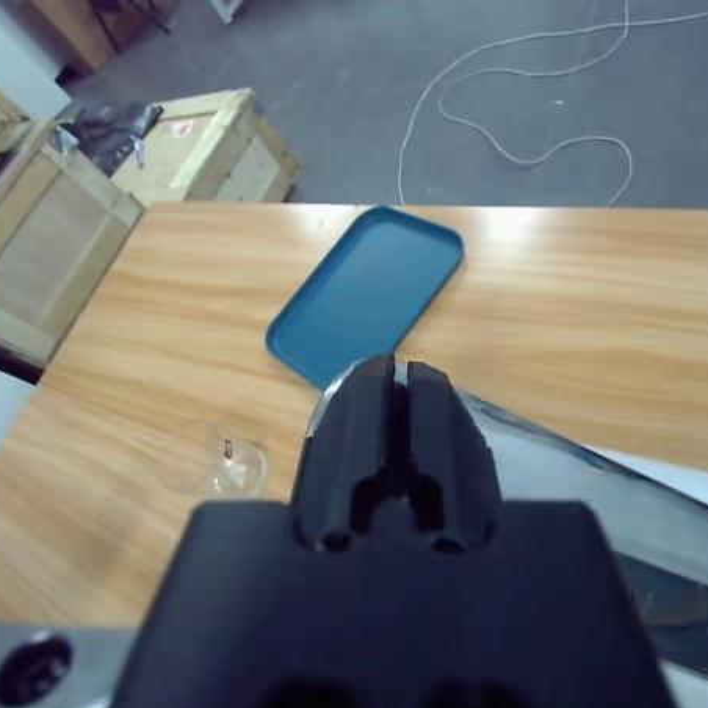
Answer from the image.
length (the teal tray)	9 inches
